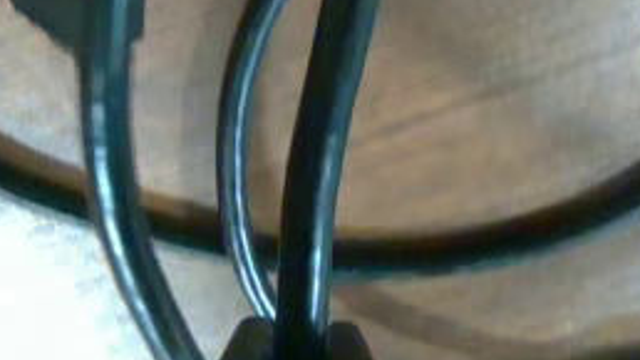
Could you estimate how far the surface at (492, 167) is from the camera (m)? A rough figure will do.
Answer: 0.16 metres
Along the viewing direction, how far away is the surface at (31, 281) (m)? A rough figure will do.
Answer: 0.17 metres
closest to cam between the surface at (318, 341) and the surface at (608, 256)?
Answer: The surface at (318, 341)
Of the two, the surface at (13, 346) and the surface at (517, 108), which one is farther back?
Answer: The surface at (13, 346)
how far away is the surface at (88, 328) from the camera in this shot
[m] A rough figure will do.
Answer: 0.18 metres
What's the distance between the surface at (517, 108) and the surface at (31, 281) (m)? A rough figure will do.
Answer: 0.10 metres
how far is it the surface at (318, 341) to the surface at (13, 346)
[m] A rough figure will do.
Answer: 0.11 metres
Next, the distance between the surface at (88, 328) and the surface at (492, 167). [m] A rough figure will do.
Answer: 0.09 metres
